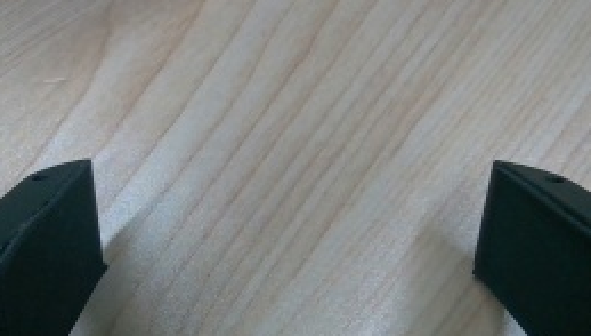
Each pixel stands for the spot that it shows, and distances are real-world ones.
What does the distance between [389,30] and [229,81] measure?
4.6 centimetres

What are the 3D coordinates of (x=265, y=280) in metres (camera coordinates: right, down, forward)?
(-0.006, 0.023, 0.101)

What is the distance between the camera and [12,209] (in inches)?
2.73

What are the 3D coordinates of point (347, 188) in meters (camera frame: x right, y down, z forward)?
(0.011, 0.005, 0.113)

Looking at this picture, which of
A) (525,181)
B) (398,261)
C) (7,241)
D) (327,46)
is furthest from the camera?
(327,46)

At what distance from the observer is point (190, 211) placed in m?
0.107

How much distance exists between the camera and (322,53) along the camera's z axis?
0.429 feet

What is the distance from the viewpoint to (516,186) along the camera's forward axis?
85 millimetres

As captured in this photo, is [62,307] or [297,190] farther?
[297,190]

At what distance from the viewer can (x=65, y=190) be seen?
76 mm

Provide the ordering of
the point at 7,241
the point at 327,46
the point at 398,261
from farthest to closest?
the point at 327,46, the point at 398,261, the point at 7,241

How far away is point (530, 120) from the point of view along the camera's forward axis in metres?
0.126

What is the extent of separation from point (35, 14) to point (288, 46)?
0.227 ft

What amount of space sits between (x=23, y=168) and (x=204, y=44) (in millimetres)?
54

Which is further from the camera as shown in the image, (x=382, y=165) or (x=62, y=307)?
(x=382, y=165)

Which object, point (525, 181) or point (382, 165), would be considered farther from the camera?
point (382, 165)

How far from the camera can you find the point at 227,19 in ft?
0.438

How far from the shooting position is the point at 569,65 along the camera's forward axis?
0.443 feet

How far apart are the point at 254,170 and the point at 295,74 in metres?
0.029

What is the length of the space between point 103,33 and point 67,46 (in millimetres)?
10

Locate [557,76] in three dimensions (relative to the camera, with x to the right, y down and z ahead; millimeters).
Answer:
(67, -23, 133)

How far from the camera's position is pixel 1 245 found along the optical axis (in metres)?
0.060
